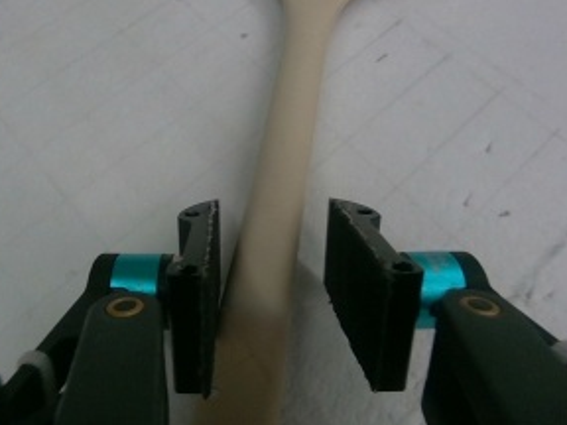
(1) distance from camera to the handle near (288,152)?
A: 59 mm
B: 191 mm
C: 33 mm
D: 106 mm
Solution: D
(2) depth of the surface at (377,121)
A: 131 mm
B: 222 mm
Solution: A
(3) Distance of the surface at (262,274) from the lens?
A: 181 mm
B: 44 mm
C: 22 mm
D: 90 mm
Solution: D
(4) Would the surface at (465,414) be farther from the viewpoint than the surface at (284,105)?
A: No
B: Yes
Solution: A
(5) If I'm looking through this camera, how far away is the surface at (416,58)?
A: 96 mm
B: 66 mm
C: 141 mm
Solution: C
(6) Find the distance between the surface at (440,107) and the camera.
A: 71 mm
B: 135 mm
C: 257 mm
D: 489 mm
Solution: B
(7) The surface at (132,237) — depth?
A: 111 mm
B: 174 mm
C: 70 mm
Solution: A
(8) How much distance lies between the surface at (416,58) and the handle near (288,152), point to point?
A: 362 mm
B: 202 mm
C: 63 mm
D: 113 mm
Solution: C
